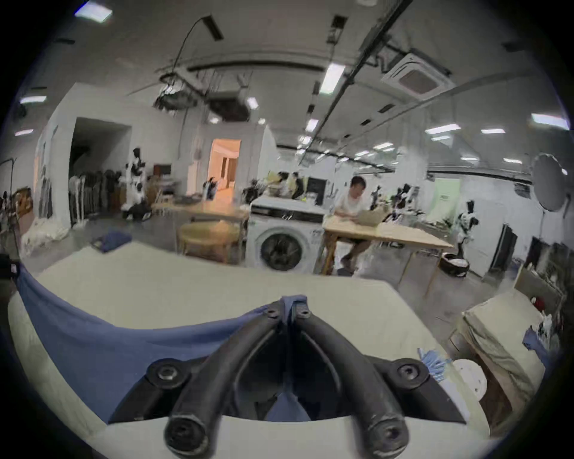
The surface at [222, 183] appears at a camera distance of 6.0 metres.
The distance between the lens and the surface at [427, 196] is 4.9 metres.
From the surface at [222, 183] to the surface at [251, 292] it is 6.2 metres.
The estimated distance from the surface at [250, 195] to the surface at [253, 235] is 1.5 metres.
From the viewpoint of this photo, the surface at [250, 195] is 2.6 metres away.
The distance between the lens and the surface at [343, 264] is 2.3 metres.
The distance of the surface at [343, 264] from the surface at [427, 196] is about 5.5 metres.
